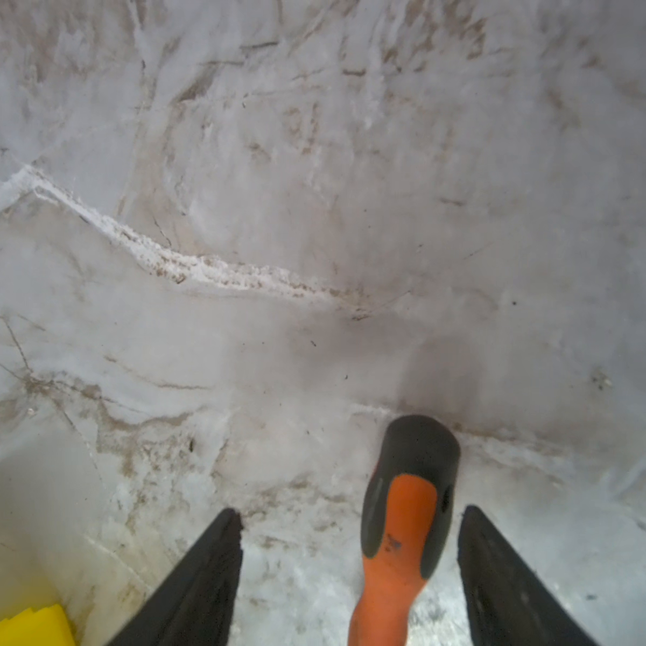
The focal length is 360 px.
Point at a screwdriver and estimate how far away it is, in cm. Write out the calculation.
Location: (406, 510)
Edges: (360, 527), (445, 538)
Span in pixels = sqrt((445 - 360)^2 + (538 - 527)^2) = 86 px
Physical span: about 2.4 cm
Depth = focal length * physical span / span in pixels = 360 * 2.4 / 86 = 10.0 cm
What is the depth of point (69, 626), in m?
0.187
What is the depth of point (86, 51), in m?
0.169
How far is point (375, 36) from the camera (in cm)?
12.2
